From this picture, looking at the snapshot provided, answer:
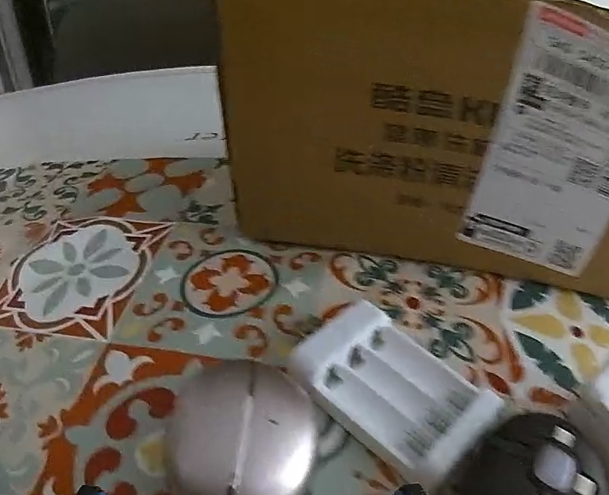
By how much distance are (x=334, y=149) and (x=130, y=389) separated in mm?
141

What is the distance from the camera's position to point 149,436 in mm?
165

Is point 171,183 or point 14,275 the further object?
point 171,183

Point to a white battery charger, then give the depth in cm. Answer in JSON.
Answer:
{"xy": [396, 390], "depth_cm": 17.7}

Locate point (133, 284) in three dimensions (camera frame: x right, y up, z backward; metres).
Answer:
(-0.090, -0.017, -0.240)

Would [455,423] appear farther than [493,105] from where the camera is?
No

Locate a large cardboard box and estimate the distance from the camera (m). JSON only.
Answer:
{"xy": [442, 123], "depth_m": 0.200}

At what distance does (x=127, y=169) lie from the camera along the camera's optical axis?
35.4 centimetres

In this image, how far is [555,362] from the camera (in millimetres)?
201

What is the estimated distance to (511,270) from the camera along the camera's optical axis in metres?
0.24

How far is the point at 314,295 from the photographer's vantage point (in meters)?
0.23

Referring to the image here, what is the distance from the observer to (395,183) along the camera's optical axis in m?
0.22

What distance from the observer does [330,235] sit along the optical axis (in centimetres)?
25.2

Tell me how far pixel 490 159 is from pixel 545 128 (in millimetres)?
31

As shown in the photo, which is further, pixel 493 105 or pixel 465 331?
pixel 465 331

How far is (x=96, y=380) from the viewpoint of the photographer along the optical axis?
7.39 inches

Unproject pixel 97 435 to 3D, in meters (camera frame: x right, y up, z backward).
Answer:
(-0.083, -0.073, -0.165)

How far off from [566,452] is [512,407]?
0.152ft

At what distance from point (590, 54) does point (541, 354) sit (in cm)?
14.0

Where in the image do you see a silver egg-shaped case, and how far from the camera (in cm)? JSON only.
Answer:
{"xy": [240, 443], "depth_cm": 13.4}

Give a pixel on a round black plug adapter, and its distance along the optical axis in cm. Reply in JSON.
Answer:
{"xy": [541, 486], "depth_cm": 12.4}
